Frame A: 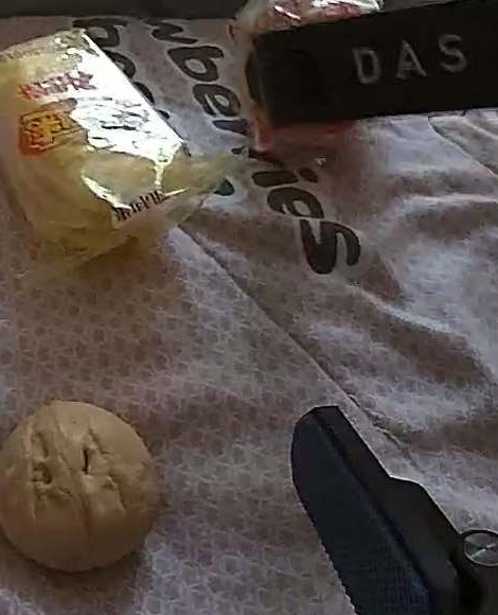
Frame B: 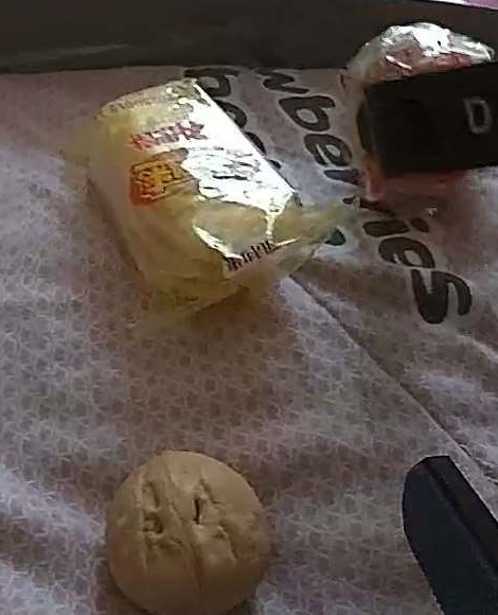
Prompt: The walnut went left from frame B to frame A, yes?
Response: yes

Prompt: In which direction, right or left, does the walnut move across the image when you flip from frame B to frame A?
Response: left

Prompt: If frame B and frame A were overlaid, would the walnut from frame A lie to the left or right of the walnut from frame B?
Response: left

